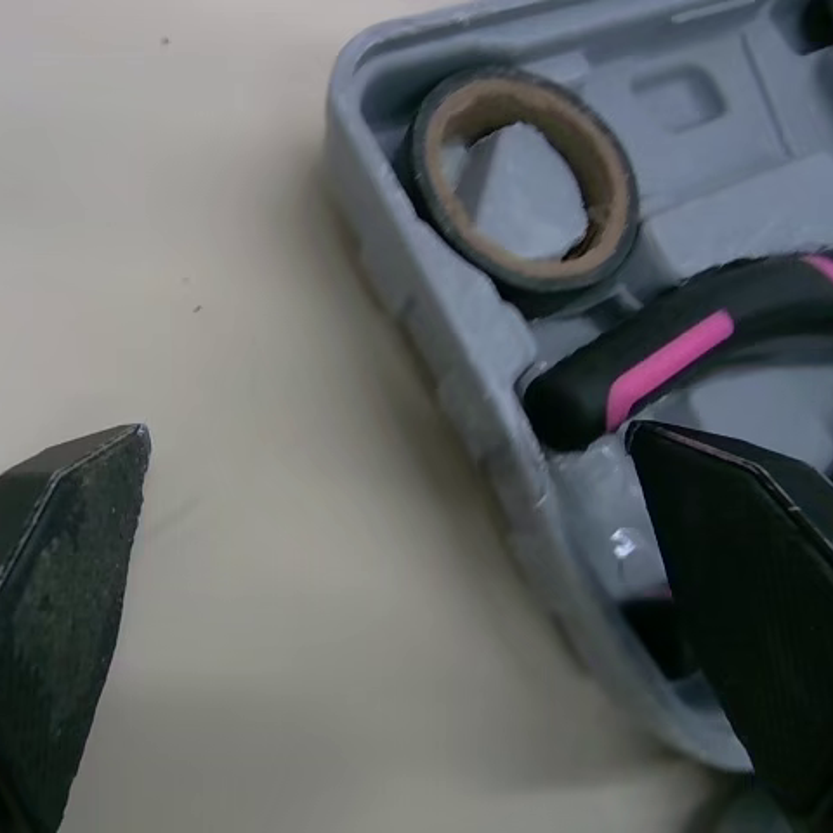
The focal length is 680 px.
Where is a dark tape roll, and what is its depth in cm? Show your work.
Position in the image: (523, 176)
Opposite edges: (433, 90), (615, 271)
Apparent span = √((615 − 433)² + (271 − 90)²) = 257 px
Physical span ≈ 4.1 cm
Distance from the camera = focal length × physical span ÷ apparent span = 680 × 4.1 ÷ 257 = 10.8 cm
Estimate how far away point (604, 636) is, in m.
0.093
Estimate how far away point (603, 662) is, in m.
0.096
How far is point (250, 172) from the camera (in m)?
0.112
